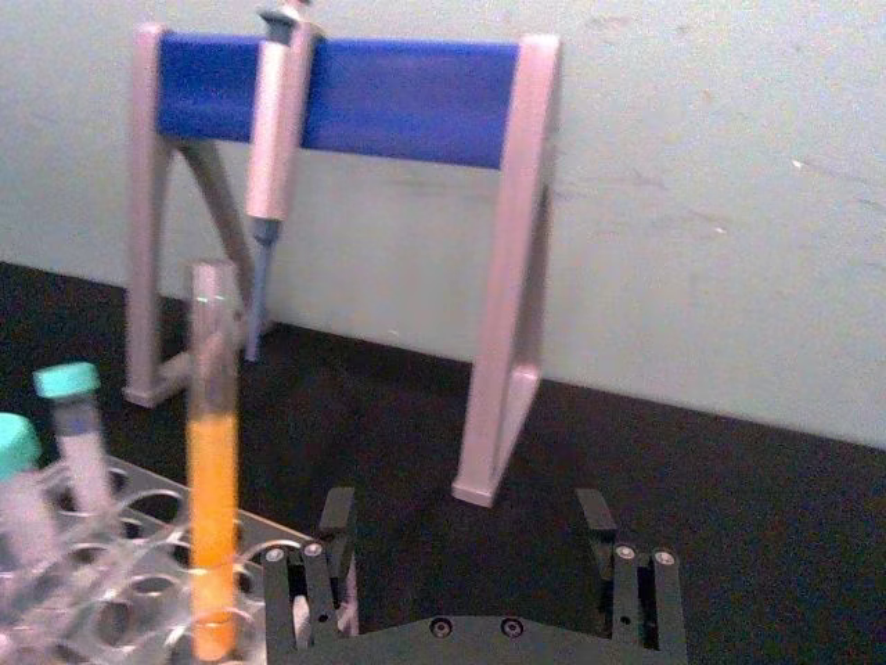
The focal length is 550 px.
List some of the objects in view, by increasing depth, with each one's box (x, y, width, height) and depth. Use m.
test tube with orange liquid: [187, 260, 51, 402], 0.217 m
centrifuge tube with green cap: [35, 362, 79, 152], 0.242 m
pipette: [245, 0, 68, 362], 0.321 m

